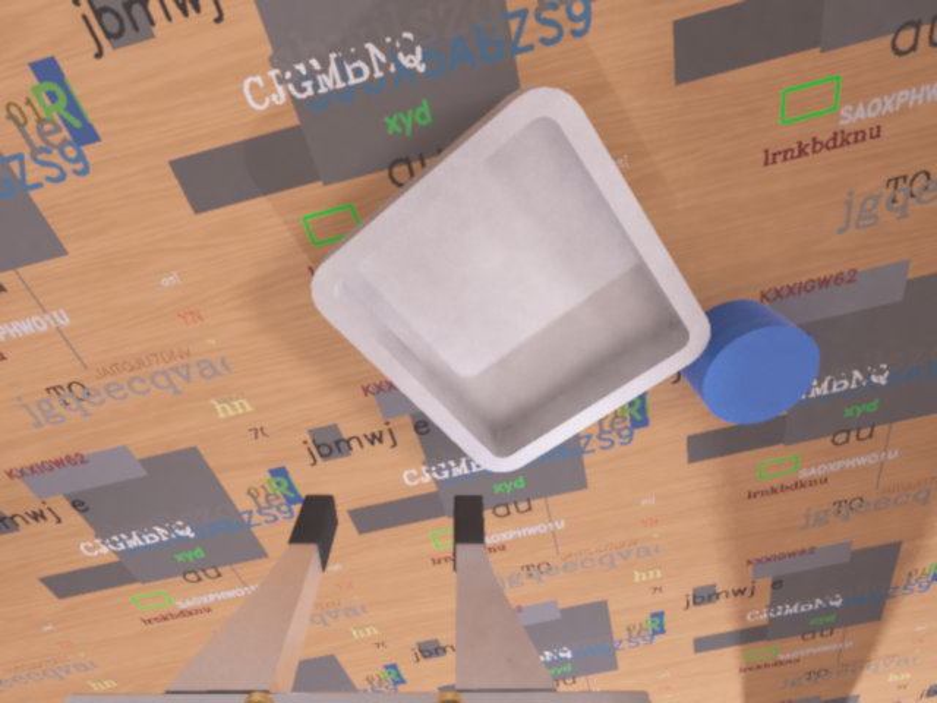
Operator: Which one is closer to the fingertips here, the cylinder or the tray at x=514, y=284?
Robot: tray
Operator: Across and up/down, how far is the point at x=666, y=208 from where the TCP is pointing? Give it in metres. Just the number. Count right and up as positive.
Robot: 0.099, 0.067
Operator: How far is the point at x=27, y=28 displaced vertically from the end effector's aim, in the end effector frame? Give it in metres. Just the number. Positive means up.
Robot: 0.124
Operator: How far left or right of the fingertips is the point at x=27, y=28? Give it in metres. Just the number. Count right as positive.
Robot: -0.113
